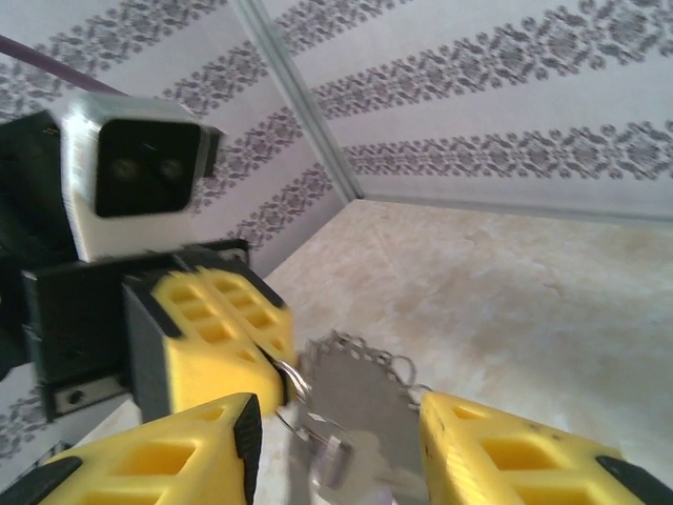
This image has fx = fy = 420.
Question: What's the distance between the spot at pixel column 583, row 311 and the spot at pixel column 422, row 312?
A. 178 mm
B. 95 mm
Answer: A. 178 mm

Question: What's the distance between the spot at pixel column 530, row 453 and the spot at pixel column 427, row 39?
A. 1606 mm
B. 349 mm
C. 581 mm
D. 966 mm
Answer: C. 581 mm

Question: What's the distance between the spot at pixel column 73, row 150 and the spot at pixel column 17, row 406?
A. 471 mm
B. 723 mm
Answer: B. 723 mm

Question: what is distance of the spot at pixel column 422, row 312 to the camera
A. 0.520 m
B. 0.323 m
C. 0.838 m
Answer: A. 0.520 m

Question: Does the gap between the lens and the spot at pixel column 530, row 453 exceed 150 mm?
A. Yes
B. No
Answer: B. No

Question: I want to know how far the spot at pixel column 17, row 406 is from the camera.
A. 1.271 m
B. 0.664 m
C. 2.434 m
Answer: B. 0.664 m

